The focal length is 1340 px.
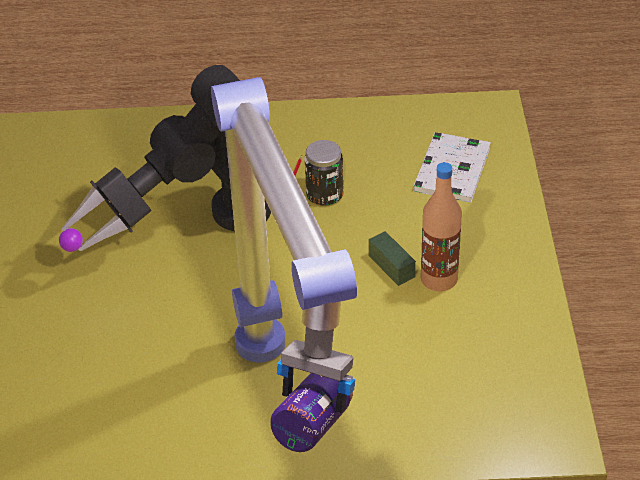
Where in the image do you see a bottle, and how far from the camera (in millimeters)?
[441,234], 2608 millimeters

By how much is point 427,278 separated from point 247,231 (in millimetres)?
494

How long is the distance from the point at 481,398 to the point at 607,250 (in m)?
1.484

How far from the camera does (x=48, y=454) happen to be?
2.459 metres

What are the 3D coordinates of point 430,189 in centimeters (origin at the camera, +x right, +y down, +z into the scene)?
(24.0, -10.9, 291.4)

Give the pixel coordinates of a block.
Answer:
(391, 258)

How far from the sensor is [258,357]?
2.585 metres

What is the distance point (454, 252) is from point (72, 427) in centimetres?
81.0

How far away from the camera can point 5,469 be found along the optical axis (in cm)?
243.7

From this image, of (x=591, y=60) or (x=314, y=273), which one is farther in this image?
(x=591, y=60)

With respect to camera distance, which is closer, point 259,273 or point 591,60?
point 259,273

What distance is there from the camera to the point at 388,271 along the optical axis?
9.007 ft

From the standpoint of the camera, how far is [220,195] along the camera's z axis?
9.487ft

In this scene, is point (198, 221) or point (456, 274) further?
point (198, 221)

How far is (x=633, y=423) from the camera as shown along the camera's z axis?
3439 millimetres

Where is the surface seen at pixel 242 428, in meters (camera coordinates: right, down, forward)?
(-0.143, 0.349, 2.488)

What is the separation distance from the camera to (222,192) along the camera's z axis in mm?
2855

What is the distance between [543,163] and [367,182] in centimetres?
134.0

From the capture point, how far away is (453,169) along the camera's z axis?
2957mm
